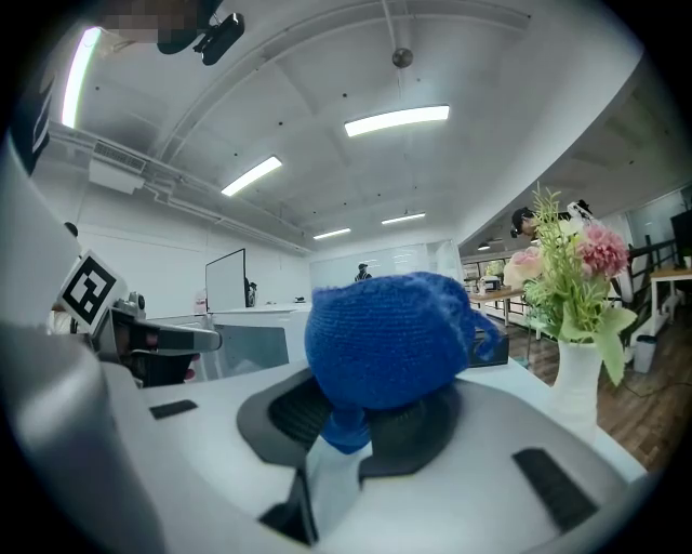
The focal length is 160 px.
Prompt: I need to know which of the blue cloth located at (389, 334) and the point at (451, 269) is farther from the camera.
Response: The point at (451, 269).

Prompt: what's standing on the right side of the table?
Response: it's a white vase with pink flowers and greenery in it.

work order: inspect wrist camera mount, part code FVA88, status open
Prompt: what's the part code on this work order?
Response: the part code is FVA88.

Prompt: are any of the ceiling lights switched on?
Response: yes, several of the ceiling lights are on.

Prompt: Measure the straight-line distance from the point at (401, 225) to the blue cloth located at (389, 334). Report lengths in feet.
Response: ~19.4 ft.

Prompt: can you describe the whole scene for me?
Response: this is a fisheye view of a bright indoor workspace with white walls and long ceiling lights. a blue knitted or fabric item sits up close in the middle by the gripper, with a vase of flowers to the right. there are tables and a couple of people further back, and a black and white square marker on the left.

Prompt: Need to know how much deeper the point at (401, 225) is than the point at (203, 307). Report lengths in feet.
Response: ~8.8 ft.

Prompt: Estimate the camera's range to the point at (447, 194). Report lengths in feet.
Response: ~14.3 ft.

